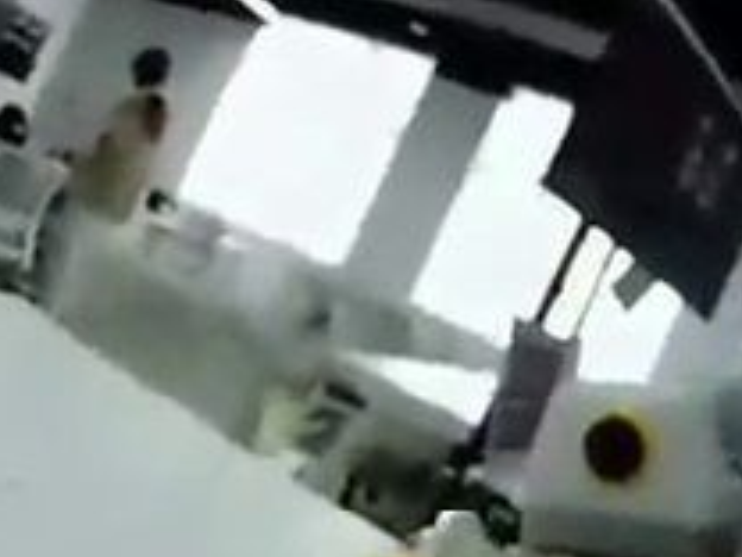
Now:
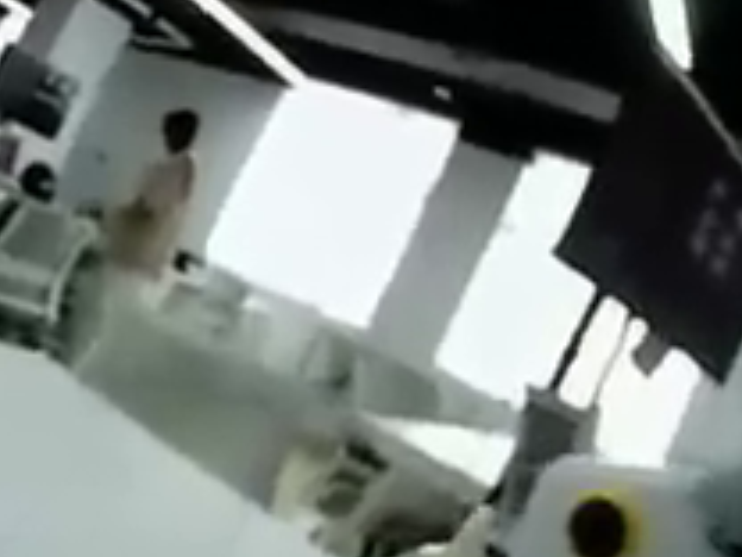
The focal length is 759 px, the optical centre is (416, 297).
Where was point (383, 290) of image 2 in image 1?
[358, 227]
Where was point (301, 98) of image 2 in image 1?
[275, 35]
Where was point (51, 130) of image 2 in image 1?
[22, 73]
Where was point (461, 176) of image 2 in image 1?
[437, 112]
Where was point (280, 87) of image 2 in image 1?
[253, 24]
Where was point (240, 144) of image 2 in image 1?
[213, 83]
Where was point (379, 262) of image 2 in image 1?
[355, 198]
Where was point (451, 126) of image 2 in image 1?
[426, 62]
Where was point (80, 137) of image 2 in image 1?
[50, 79]
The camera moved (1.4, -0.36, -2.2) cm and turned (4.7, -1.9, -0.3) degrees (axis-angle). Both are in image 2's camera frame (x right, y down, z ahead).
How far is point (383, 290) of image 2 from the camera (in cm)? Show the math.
Match in image 1: (358, 227)
Lens distortion: small
With the camera's turn undone = (358, 227) rotated by (-4.7, 1.9, 0.3) degrees = (384, 289)
Parallax in x = 384 - 383 = 1 px, too small to triangulate
Depth ≈ 521.1 cm
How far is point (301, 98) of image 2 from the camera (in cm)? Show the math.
Match in image 1: (275, 35)
Lens distortion: too large to triangulate
Depth ≈ 573.1 cm
